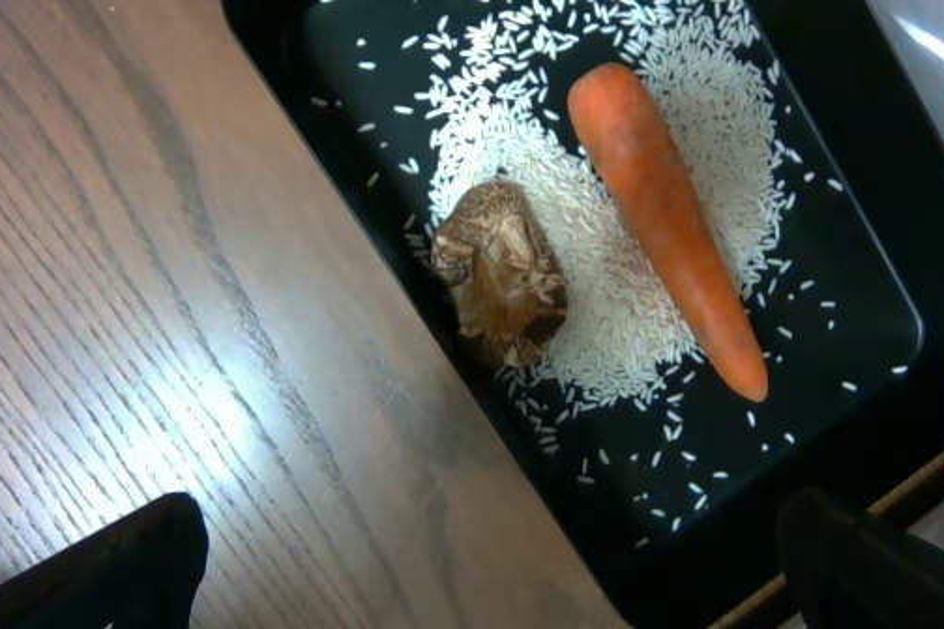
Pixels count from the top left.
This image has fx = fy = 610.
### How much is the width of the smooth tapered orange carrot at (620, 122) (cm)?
roughly 2.3 centimetres

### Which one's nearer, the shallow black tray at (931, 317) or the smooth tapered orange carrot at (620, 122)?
the smooth tapered orange carrot

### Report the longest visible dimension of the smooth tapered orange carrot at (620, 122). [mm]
Approximately 135 millimetres.

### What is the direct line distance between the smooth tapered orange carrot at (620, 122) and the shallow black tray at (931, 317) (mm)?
Approximately 162 millimetres.

